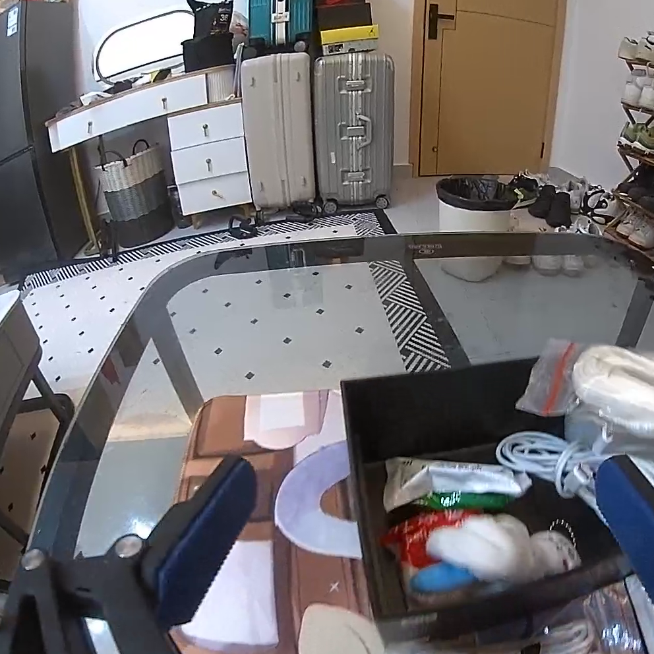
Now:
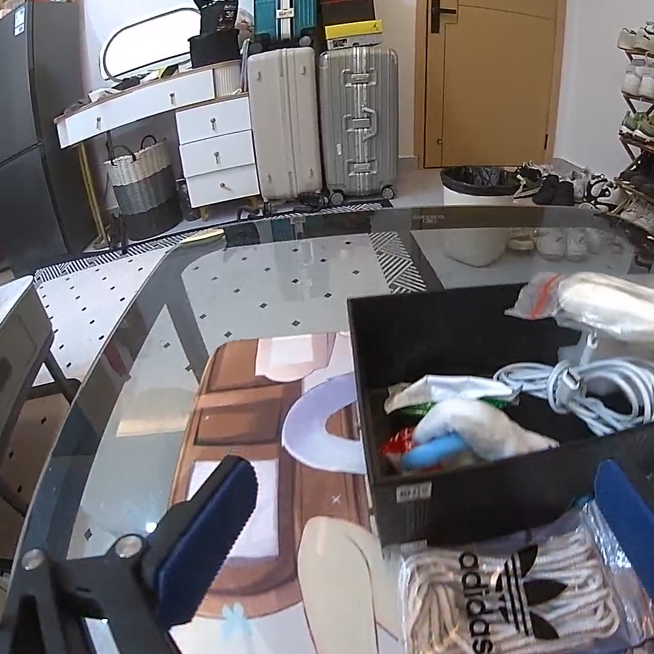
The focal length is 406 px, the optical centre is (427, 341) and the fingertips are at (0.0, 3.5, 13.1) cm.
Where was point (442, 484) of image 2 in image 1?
[447, 611]
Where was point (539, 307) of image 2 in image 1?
[553, 398]
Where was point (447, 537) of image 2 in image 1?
[450, 633]
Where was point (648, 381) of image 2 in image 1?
out of view
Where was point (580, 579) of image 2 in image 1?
out of view
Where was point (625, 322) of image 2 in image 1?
[646, 418]
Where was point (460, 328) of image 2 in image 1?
[463, 404]
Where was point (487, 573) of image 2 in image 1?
out of view
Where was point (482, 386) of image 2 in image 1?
[487, 478]
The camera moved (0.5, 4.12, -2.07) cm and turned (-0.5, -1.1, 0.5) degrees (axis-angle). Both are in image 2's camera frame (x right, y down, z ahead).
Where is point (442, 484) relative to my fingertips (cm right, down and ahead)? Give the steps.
Match in image 1: (447, 611)
Lens distortion: too large to triangulate
Estimated depth ≈ 13.8 cm
Right of the camera ≈ 0.5 cm
Down from the camera ≈ 5.1 cm
Offset = (right, down, depth) - fingertips = (0.5, 5.1, 13.8) - (0.0, 3.5, 13.1) = (0.5, 1.6, 0.7) cm
Between the fingers? maybe
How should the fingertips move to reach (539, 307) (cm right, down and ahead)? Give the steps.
Match in image 1: (553, 398)
Lens distortion: small
With the camera's turn undone = (553, 398) rotated by (0.5, 1.1, -0.5) degrees = (562, 394)
Disparity in y = 394 - 307 = 87 px
Pixels from centre = 394 - 341 = 53 px
Depth = (focal length · move down - pixels from centre · move ahead) / disparity = (406 · 4.12 - 53 · (-2.07)) / 87 = (1672.72 - (-109.71)) / 87 = 1782.43 / 87 = 20.5 cm
Right of the camera = (x - centre x) · depth / focal length = (539 - 427) · 20.5 / 406 = 5.7 cm
Down from the camera = (y - centre y) · depth / focal length = (307 - 341) · 20.5 / 406 = -1.7 cm
Offset = (right, down, depth) - fingertips = (5.7, -1.7, 20.5) - (0.0, 3.5, 13.1) = (5.7, -5.2, 7.4) cm
Between the fingers? no
